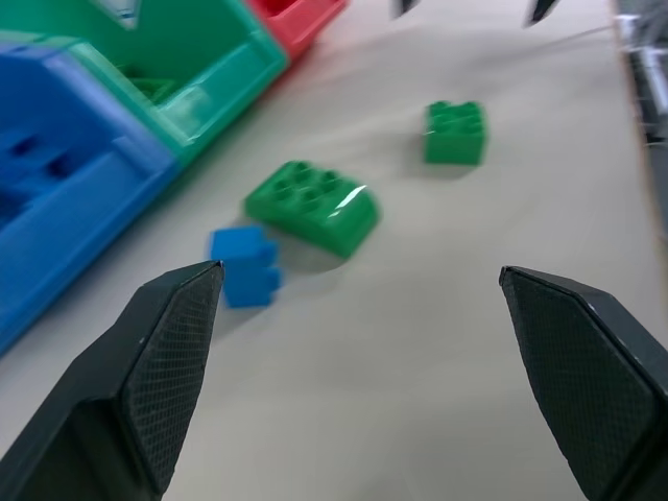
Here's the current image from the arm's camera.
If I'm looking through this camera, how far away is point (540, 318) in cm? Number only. 8.5
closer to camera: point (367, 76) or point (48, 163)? point (48, 163)
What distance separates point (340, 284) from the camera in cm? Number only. 17.0
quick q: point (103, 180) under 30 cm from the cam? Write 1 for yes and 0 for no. 1
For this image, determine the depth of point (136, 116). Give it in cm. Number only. 18.1
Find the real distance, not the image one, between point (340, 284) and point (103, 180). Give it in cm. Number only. 10.5
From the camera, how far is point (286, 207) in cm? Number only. 18.1
